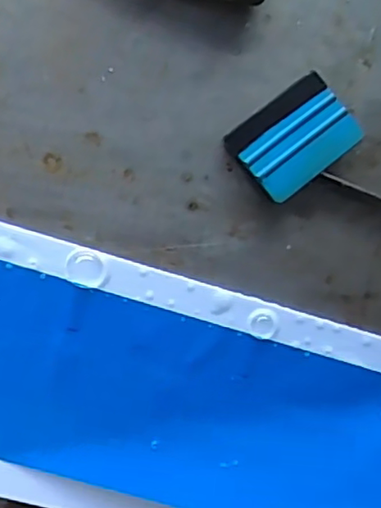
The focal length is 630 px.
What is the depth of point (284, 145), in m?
0.51
